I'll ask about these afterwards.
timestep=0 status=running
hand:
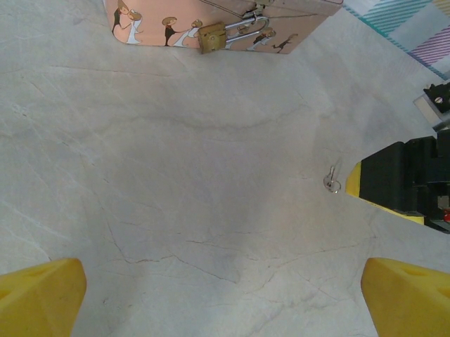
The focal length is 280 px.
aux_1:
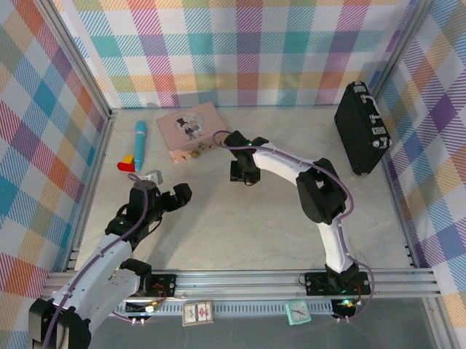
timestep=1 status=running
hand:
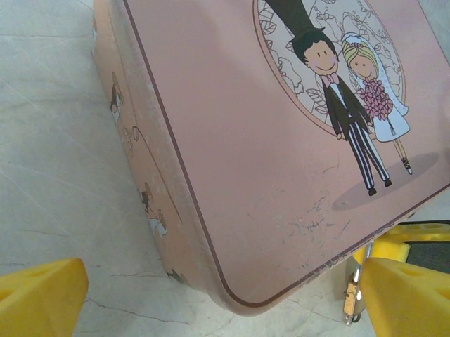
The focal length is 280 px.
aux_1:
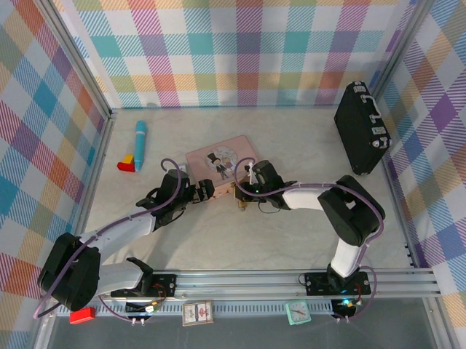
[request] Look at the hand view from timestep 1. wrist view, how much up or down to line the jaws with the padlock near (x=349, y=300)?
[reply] Down by 11.5 centimetres
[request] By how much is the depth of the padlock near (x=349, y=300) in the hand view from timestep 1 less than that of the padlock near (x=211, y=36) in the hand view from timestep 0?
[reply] 4.6 centimetres
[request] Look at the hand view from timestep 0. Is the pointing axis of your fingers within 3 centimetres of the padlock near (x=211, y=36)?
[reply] No
